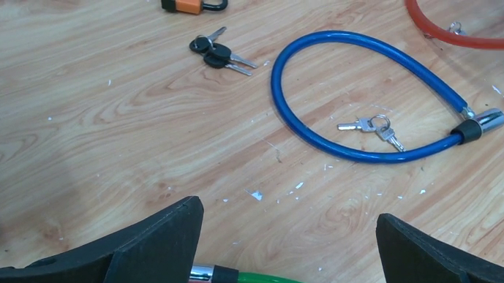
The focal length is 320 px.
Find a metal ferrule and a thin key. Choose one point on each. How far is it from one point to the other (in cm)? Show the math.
Metal ferrule: at (200, 277), depth: about 23.5 cm
Thin key: at (362, 124), depth: about 33.5 cm
Gap across the image: about 19.6 cm
Depth gap = 33.5 - 23.5 = 10.0 cm
Total distance = sqrt(gap across the image^2 + depth gap^2) = sqrt(19.6^2 + 10.0^2) = 22.0 cm
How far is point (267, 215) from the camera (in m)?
0.284
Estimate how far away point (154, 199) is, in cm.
27.6
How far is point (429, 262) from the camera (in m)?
0.092
